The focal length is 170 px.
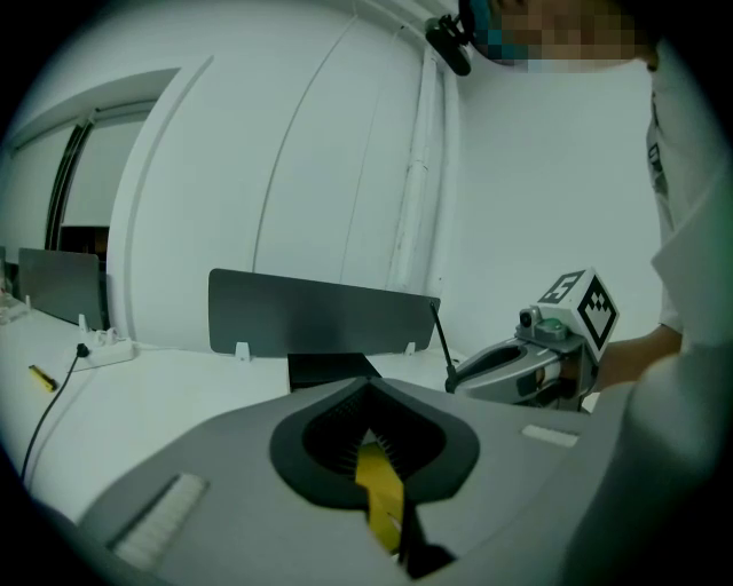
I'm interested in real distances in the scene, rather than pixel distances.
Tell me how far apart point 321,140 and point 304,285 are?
545 mm

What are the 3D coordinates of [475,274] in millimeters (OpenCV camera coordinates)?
(540, -89, 775)

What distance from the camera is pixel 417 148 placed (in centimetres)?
61.6

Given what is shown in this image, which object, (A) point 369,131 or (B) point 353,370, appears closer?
(B) point 353,370

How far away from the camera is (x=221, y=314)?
37.5cm

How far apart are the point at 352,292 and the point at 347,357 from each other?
196 mm

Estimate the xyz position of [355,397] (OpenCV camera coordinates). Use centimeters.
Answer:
(-0.7, 6.0, 8.9)

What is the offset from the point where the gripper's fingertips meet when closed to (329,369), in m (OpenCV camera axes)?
(-0.094, 0.122, 0.259)

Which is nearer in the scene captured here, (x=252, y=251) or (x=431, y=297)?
(x=252, y=251)

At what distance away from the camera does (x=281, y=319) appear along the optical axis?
45.1 centimetres

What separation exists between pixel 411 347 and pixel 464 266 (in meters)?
0.503

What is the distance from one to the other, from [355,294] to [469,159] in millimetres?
1089

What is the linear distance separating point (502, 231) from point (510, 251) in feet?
0.352

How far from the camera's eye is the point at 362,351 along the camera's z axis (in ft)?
1.959

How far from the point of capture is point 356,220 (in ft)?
2.057

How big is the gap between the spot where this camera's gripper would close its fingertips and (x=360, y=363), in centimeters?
33.9

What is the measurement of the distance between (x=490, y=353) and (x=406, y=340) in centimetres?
52.0

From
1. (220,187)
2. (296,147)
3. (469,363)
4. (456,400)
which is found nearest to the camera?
(456,400)

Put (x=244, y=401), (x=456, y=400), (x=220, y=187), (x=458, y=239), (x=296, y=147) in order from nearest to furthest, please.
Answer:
(x=456, y=400) < (x=244, y=401) < (x=220, y=187) < (x=296, y=147) < (x=458, y=239)

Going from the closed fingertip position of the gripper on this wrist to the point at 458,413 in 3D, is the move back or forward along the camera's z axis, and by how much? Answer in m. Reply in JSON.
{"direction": "back", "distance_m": 0.056}

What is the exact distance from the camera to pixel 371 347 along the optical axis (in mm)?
610

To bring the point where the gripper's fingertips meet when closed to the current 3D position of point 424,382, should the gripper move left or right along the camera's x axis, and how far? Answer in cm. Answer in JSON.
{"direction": "right", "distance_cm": 17.6}

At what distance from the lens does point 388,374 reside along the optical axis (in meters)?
0.520

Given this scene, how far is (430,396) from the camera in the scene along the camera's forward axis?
0.250 ft

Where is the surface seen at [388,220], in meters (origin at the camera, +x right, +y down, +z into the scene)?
(0.090, -0.299, 0.685)

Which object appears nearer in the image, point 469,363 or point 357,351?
point 469,363

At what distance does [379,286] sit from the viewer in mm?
724
